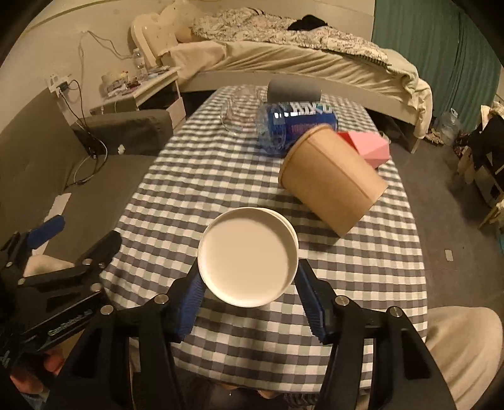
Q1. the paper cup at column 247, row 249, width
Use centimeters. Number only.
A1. 5

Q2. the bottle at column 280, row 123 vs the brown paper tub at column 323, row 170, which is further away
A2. bottle

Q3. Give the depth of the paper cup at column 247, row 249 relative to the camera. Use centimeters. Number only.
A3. 10

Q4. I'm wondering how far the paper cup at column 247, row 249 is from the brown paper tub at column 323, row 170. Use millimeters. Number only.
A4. 104

